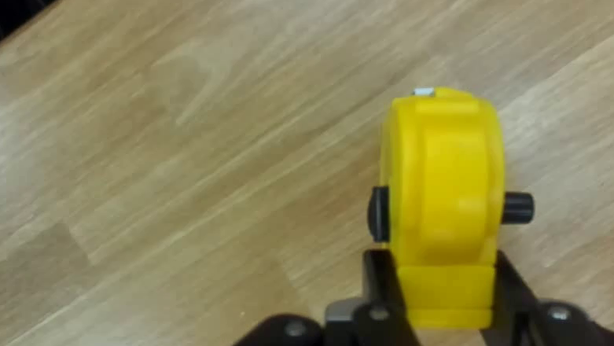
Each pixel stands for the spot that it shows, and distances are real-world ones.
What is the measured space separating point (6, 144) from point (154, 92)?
59 millimetres

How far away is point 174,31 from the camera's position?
8.41 inches

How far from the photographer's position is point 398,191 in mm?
148

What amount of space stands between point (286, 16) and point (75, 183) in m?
0.10

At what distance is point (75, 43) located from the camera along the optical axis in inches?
8.58

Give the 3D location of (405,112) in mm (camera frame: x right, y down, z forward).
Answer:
(26, -16, 151)

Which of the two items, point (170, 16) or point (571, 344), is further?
point (170, 16)

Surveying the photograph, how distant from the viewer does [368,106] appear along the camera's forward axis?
0.20 metres

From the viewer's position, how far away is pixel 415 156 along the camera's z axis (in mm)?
143

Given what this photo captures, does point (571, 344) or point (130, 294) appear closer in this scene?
point (571, 344)

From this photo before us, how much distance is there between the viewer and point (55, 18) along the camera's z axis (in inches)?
8.62

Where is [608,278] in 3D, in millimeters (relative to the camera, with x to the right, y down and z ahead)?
(105, 37, 193)

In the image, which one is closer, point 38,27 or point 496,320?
point 496,320

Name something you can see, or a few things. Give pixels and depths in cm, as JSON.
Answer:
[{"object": "measuring tape", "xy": [452, 185], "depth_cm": 14.0}]

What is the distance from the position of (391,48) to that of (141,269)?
120 mm

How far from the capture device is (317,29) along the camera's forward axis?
20.7 centimetres

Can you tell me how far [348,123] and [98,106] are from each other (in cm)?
9.1

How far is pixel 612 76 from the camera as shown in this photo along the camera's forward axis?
0.638 ft
